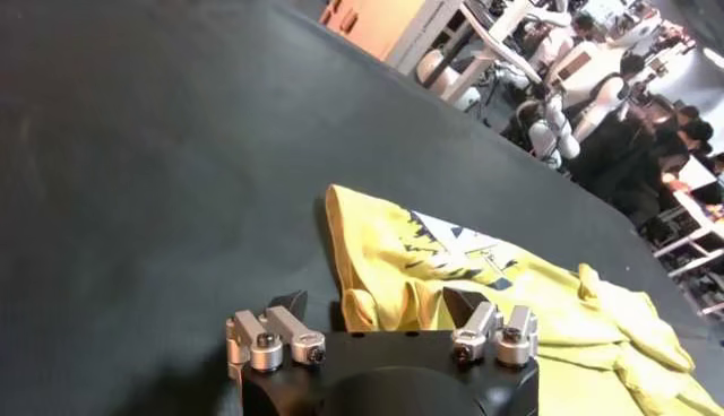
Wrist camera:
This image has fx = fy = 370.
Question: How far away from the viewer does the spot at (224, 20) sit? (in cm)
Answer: 36.4

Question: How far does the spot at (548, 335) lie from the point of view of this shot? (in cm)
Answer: 32.7

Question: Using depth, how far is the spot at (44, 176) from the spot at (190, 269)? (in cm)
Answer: 8.4

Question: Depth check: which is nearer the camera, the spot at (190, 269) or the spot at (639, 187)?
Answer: spot at (190, 269)

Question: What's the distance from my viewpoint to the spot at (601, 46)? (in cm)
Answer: 191.4

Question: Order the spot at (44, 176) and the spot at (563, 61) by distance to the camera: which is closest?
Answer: spot at (44, 176)

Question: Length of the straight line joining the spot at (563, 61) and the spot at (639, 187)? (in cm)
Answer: 183.5

